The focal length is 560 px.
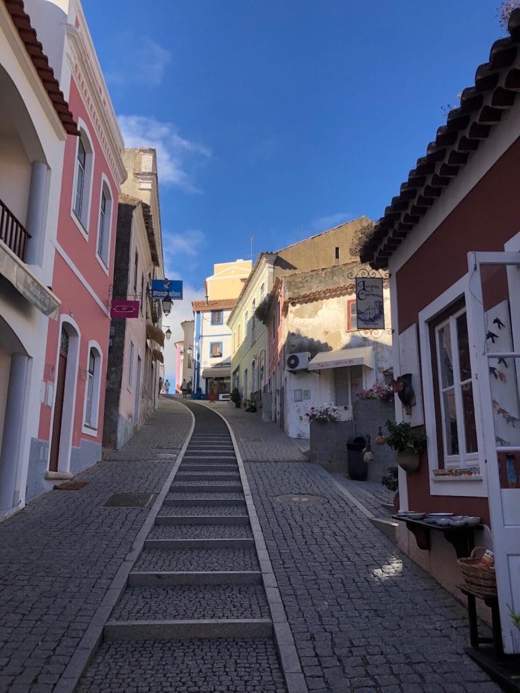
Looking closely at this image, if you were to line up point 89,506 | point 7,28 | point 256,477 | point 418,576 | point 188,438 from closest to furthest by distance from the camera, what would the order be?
1. point 418,576
2. point 7,28
3. point 89,506
4. point 256,477
5. point 188,438

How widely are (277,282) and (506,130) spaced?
53.8 ft

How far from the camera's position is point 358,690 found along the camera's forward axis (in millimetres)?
3695

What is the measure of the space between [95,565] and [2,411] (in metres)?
3.18

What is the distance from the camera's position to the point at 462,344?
17.4 ft

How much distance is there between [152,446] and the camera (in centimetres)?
1506

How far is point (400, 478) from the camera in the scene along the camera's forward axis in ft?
22.0

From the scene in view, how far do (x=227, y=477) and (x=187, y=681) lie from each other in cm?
709

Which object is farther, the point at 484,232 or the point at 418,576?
the point at 418,576

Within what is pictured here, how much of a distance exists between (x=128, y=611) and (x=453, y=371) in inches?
145

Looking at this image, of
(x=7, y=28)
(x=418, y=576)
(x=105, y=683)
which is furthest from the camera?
(x=7, y=28)

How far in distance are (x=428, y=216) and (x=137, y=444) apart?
11608 millimetres

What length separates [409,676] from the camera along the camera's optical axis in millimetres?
3848

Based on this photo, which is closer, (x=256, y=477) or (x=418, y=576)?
(x=418, y=576)

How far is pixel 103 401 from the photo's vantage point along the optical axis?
13.2 meters

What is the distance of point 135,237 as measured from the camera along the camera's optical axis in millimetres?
16422

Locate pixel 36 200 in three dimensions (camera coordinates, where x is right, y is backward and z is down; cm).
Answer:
(-342, -866, -224)

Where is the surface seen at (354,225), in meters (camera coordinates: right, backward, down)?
(4.23, -25.28, -5.41)

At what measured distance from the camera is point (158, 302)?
2378cm

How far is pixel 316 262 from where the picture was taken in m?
25.0

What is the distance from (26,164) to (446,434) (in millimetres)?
7434

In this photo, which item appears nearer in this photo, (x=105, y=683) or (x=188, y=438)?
(x=105, y=683)

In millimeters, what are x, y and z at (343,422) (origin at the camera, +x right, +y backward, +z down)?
(1928, -13016, 1756)
